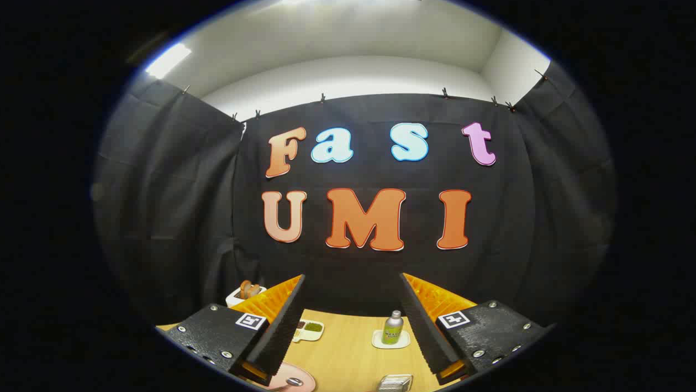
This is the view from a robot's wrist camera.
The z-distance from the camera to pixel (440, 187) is seven hundred twenty-eight millimetres.
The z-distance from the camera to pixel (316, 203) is eight hundred sixty-five millimetres.
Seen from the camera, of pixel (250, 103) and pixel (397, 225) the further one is pixel (250, 103).
